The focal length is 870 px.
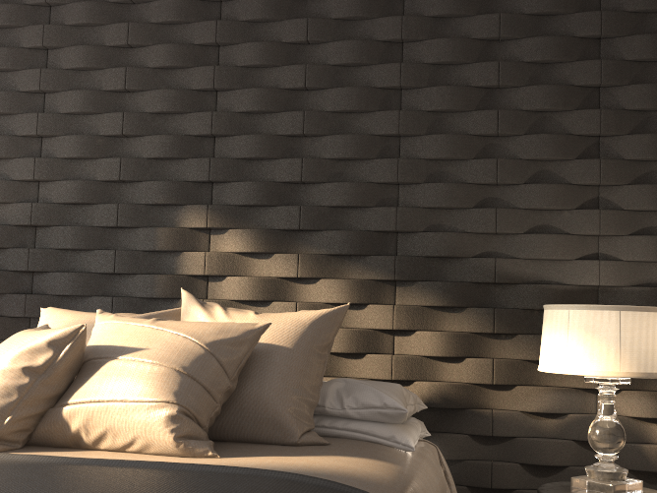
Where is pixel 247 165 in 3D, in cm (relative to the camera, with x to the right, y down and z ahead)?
(-34, -34, 368)

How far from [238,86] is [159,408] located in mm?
1662

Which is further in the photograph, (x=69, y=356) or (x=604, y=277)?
(x=604, y=277)

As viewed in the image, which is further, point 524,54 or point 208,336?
point 524,54

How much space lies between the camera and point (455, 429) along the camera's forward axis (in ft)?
11.2

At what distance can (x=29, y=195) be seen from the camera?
3.87 metres

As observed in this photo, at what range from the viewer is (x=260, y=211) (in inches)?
144

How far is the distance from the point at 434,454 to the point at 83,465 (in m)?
1.42

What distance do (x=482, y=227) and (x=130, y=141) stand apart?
1.57m

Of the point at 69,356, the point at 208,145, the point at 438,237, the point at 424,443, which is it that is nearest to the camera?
the point at 69,356

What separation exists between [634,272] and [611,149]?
50 cm

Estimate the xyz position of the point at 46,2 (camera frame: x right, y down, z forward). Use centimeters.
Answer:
(-125, -109, 391)

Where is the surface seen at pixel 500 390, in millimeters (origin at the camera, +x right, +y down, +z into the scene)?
(677, 567, 3389)

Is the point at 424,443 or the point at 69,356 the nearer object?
the point at 69,356

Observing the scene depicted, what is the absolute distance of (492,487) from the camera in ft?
10.9

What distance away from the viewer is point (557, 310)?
9.37 feet

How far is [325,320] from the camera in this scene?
3.01 m

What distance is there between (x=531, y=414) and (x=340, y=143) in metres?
1.33

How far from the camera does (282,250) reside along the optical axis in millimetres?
3606

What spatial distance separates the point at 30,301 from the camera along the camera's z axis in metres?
3.78

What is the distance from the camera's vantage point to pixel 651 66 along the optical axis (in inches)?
133

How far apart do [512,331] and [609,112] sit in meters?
0.94

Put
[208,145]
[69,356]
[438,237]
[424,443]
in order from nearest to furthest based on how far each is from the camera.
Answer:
[69,356], [424,443], [438,237], [208,145]
